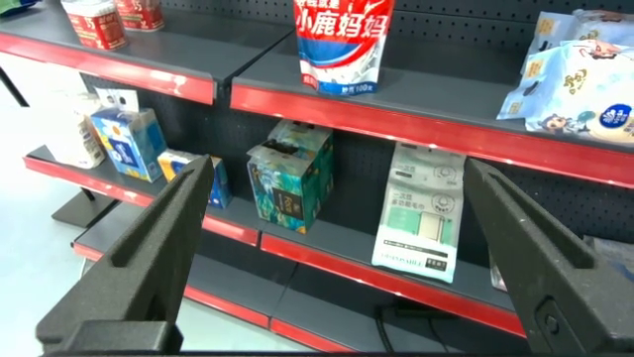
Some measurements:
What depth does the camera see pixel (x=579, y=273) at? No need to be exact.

8 cm.

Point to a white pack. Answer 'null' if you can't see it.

(x=421, y=202)

